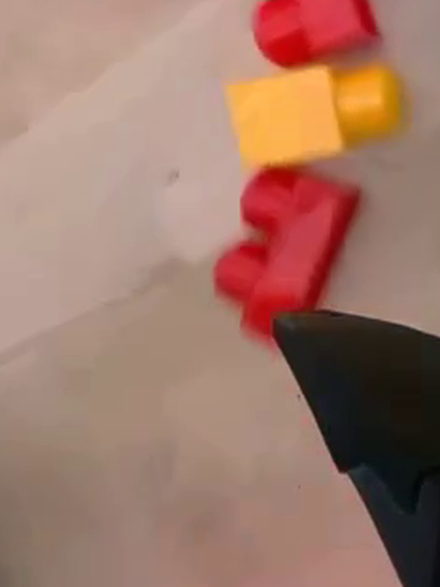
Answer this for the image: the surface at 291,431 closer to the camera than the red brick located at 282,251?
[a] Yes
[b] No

[b] No

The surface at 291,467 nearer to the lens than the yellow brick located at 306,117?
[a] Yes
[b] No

[b] No

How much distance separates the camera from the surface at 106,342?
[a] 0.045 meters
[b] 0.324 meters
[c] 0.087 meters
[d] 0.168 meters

[b] 0.324 meters

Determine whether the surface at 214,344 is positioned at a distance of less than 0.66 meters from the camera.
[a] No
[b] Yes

[b] Yes

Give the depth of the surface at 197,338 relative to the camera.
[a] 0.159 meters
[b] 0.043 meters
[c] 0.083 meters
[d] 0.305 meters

[d] 0.305 meters

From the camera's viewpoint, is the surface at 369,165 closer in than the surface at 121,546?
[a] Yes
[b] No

[a] Yes

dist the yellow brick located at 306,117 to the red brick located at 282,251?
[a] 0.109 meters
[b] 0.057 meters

[b] 0.057 meters

